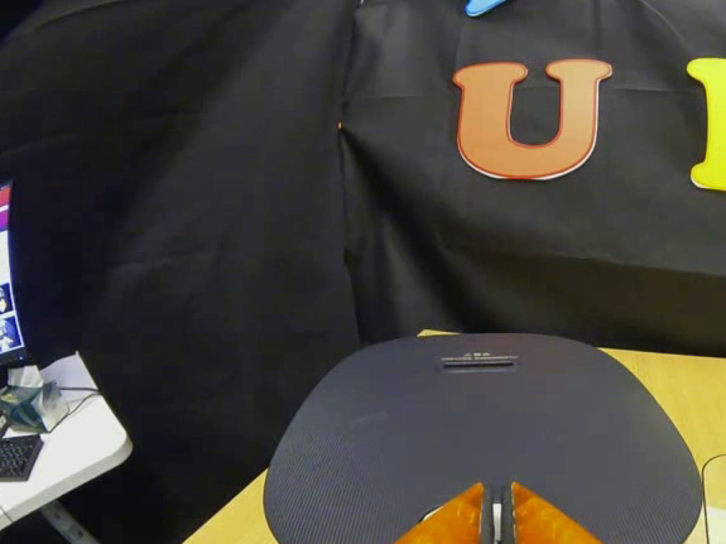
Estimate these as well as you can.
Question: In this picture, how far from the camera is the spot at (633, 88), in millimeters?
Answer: Around 539 millimeters.

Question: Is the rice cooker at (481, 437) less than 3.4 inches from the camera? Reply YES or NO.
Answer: NO

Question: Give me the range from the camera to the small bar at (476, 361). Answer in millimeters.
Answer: 234 millimeters, roughly.

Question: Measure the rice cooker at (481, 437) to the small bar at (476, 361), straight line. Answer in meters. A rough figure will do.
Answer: Approximately 0.08 meters.

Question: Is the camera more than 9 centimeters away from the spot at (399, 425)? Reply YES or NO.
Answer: YES

